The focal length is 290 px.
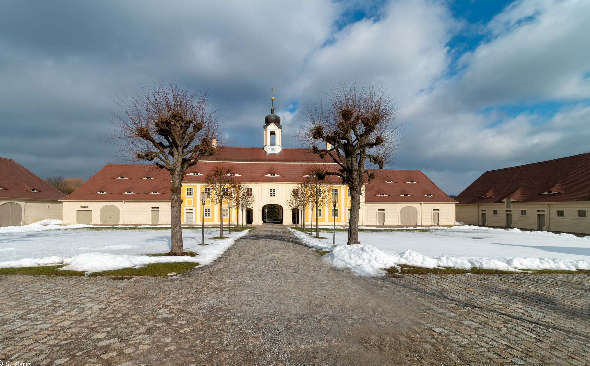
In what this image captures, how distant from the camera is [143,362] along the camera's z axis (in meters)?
3.68

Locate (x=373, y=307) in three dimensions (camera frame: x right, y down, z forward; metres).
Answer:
(1.62, 2.58, 5.95)

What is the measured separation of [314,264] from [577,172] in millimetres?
38559

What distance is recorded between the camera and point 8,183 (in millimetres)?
34753

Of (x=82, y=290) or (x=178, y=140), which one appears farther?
(x=178, y=140)

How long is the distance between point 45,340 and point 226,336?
8.77ft

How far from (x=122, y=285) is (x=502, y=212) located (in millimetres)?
44116

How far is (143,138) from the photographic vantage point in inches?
483

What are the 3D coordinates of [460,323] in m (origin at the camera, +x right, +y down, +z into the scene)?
(2.95, 2.50, 5.11)

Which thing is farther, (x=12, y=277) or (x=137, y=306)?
(x=12, y=277)

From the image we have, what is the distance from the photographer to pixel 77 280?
800 centimetres

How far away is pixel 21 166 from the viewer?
130 ft

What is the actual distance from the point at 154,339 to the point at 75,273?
6.27m

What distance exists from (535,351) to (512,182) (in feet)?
146

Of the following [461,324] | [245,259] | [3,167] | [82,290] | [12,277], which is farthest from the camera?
[3,167]

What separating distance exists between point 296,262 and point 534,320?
24.1ft

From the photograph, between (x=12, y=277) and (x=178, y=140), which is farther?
(x=178, y=140)

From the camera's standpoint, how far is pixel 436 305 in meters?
6.07

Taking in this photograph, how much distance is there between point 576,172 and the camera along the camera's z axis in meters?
32.7

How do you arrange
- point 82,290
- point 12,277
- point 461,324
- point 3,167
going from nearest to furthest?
point 461,324 → point 82,290 → point 12,277 → point 3,167

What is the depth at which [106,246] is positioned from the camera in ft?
49.6

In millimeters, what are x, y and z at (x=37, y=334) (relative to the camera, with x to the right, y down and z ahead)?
(-4026, 2369, 4463)

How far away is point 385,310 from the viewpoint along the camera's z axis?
18.8 ft
